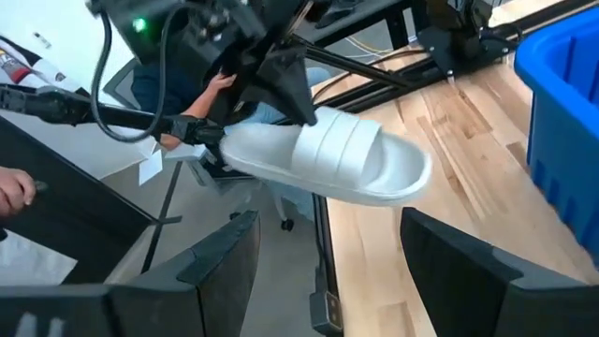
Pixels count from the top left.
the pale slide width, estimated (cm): 8.5
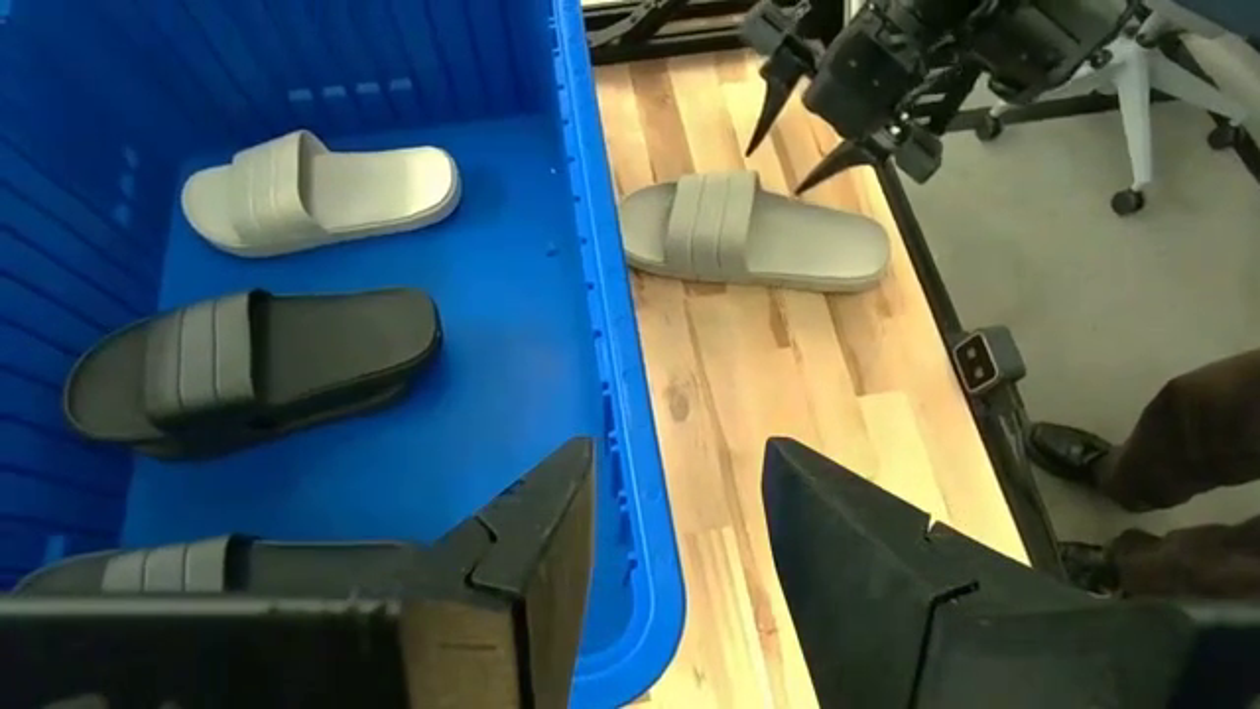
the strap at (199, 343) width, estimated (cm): 7.3
